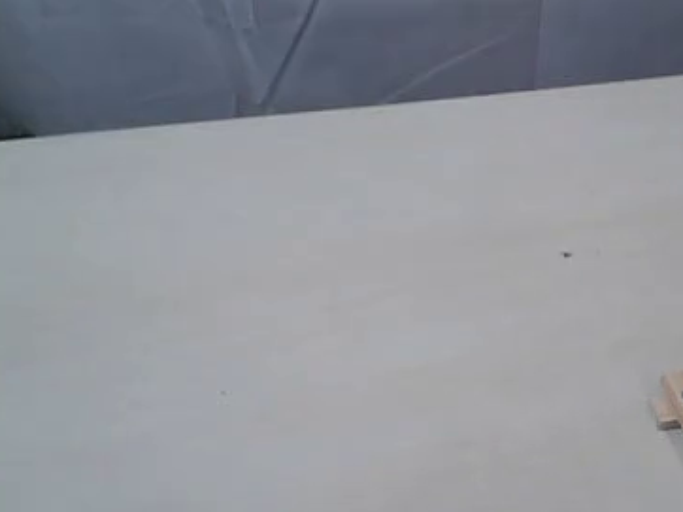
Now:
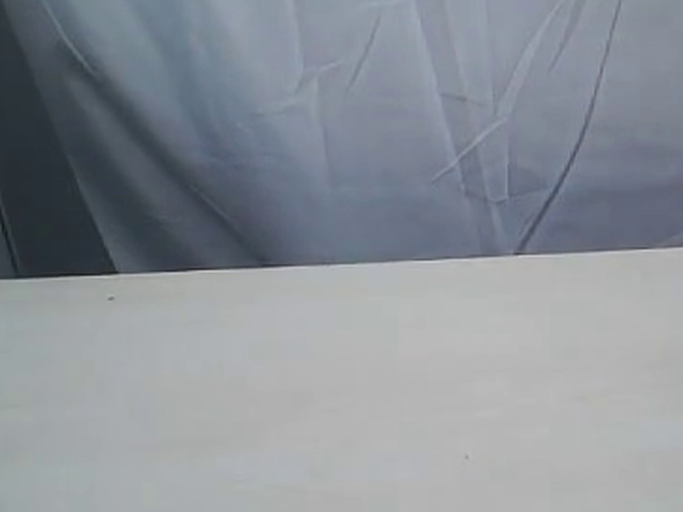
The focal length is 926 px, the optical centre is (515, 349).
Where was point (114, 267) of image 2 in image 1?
out of view
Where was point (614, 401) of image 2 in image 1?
[372, 308]
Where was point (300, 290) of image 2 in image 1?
[17, 171]
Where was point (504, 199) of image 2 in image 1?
[251, 28]
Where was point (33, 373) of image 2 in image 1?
out of view
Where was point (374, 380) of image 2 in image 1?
[115, 296]
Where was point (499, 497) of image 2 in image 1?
[256, 438]
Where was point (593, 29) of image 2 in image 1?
out of view
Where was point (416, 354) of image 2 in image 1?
[159, 257]
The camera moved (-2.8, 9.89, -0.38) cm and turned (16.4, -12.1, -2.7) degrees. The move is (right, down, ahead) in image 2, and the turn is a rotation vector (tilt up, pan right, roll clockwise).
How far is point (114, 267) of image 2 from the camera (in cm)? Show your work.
Same point in image 1: out of view, so can't triangulate
Depth by eye ≈ 94.8 cm
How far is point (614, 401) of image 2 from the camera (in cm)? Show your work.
Same point in image 1: (372, 308)
Lens distortion: small
With the camera's turn undone = (372, 308) rotated by (-16.4, 12.1, 2.7) degrees = (565, 575)
Parallax in y = 575 - 401 = 174 px
Pixels from centre = 575 - 349 = 226 px
Depth = (focal length × move down - pixels from centre × move ahead) / parallax = (926 × 9.89 - 226 × (-0.38)) / 174 = (9158.14 - (-85.88)) / 174 = 9244.02 / 174 = 53.1 cm
